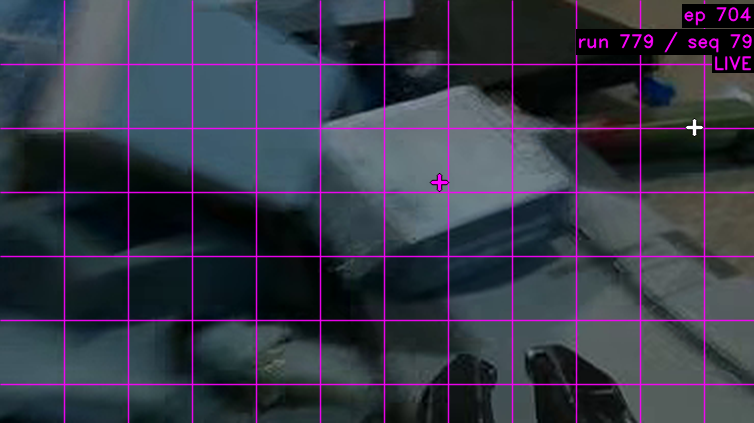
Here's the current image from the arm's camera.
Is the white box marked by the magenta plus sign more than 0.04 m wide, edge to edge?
Yes.
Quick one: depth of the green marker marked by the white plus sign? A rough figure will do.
0.39 m.
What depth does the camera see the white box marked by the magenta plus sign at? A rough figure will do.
0.28 m.
